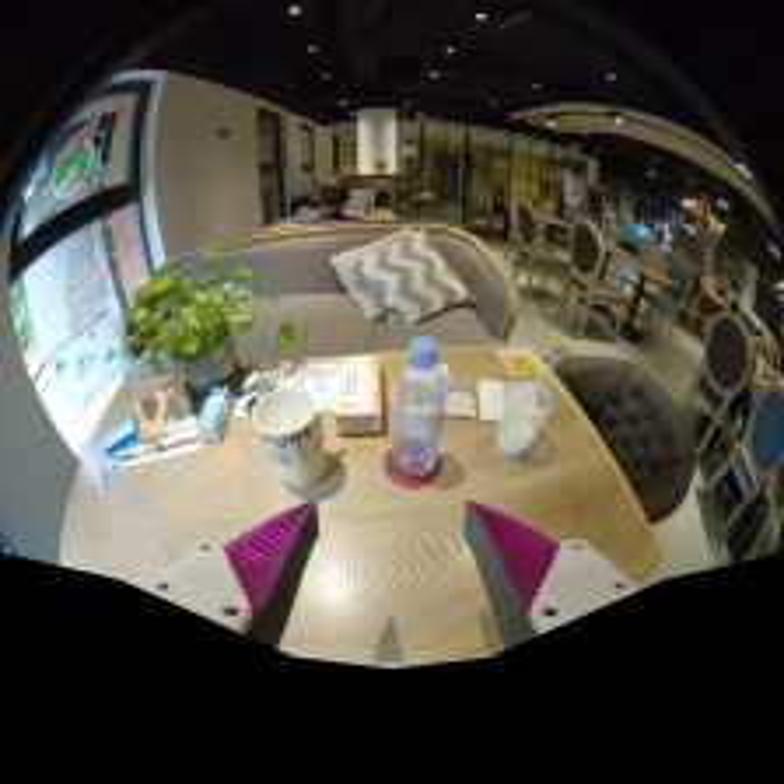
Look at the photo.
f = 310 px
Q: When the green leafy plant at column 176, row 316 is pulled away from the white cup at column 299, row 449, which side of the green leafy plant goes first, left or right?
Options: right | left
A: left
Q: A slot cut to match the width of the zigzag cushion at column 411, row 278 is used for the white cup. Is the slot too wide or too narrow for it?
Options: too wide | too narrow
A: too wide
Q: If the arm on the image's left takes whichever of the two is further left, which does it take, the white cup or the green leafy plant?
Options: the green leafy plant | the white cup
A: the green leafy plant
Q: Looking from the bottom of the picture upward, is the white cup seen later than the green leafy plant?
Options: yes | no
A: no
